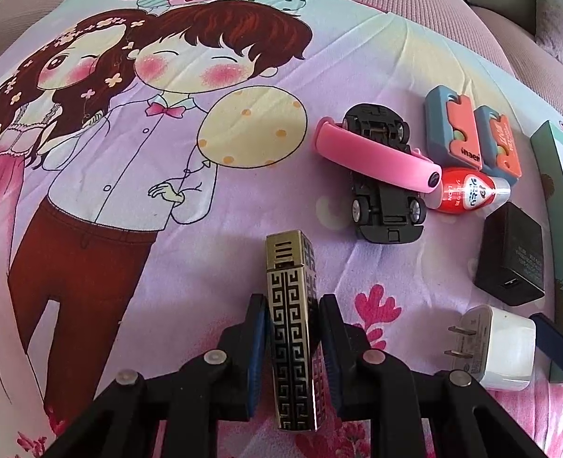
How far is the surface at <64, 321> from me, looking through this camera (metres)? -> In this image, the depth of the surface at <64, 321> is roughly 0.103 m.
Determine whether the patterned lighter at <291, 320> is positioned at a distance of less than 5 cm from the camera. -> no
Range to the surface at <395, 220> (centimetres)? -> From the lens, the surface at <395, 220> is about 12.3 cm away.
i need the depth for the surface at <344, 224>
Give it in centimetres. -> The camera is separated from the surface at <344, 224> by 14.0 cm.
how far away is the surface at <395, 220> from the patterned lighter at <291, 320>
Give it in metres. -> The estimated distance from the surface at <395, 220> to the patterned lighter at <291, 320> is 0.064 m.
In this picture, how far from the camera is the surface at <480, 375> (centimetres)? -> Along the camera's viewing axis, the surface at <480, 375> is 9.7 cm out.
